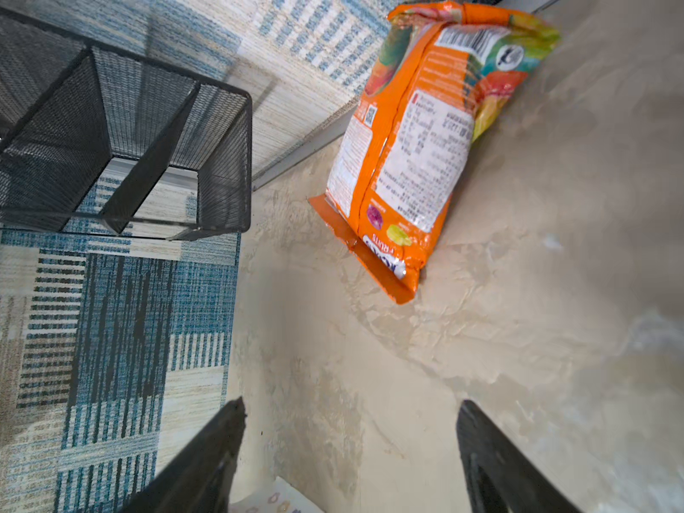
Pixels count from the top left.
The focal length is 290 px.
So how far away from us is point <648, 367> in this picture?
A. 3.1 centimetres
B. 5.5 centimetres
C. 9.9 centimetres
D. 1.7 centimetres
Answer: C
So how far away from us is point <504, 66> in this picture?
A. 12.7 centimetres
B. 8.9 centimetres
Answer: A
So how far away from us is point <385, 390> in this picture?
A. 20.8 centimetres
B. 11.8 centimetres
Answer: A
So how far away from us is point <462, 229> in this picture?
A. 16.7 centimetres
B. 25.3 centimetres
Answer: A
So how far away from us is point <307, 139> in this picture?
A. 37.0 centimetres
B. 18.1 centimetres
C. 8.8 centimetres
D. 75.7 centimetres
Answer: A
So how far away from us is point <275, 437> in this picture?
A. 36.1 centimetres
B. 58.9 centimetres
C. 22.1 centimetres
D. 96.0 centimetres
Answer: A
